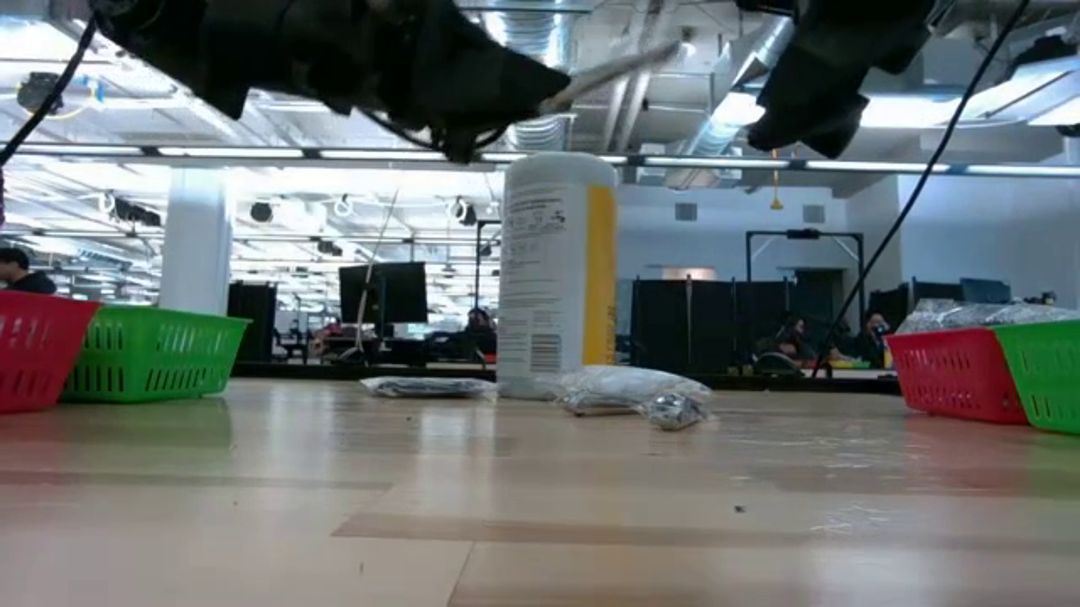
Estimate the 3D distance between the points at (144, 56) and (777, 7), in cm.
38.1
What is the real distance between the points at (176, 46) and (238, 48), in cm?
5.1
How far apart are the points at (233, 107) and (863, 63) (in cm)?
35.0
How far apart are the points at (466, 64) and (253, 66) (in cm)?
12.3
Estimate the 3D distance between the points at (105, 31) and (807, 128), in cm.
39.8
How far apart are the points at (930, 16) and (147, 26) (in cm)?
42.5
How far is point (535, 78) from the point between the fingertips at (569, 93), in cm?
2.1
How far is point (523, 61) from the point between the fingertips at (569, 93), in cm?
2.9
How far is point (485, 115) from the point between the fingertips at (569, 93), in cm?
5.0
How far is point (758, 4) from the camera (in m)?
0.34
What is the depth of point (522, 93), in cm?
28.7
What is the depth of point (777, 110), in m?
0.27
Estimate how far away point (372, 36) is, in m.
0.28
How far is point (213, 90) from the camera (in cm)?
31.6
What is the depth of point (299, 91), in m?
0.32
